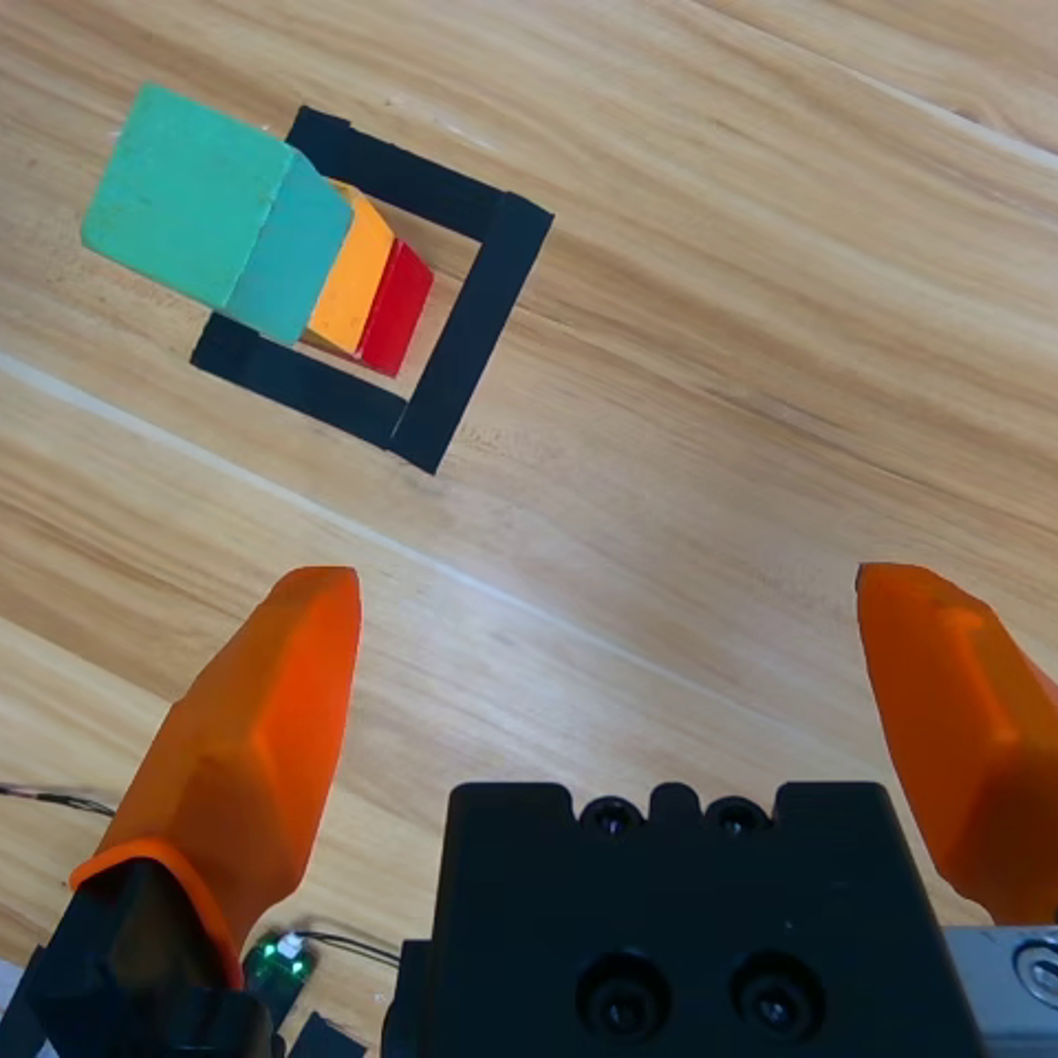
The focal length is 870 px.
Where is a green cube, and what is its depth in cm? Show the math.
Location: (210, 208)
Edge pixels: (181, 291), (260, 131)
Span in the image = √((260 - 181)² + (291 - 131)²) = 178 px
Actual span ≈ 4.0 cm
Distance from the camera = focal length × actual span / span in the image = 870 × 4.0 / 178 = 19.6 cm
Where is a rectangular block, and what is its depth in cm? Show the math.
Location: (406, 285)
Edge pixels: (376, 369), (416, 254)
Span in the image = √((416 - 376)² + (369 - 254)²) = 122 px
Actual span ≈ 4.0 cm
Distance from the camera = focal length × actual span / span in the image = 870 × 4.0 / 122 = 28.5 cm
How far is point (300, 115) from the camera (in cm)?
31.4
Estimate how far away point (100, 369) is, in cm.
32.2
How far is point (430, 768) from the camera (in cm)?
31.6
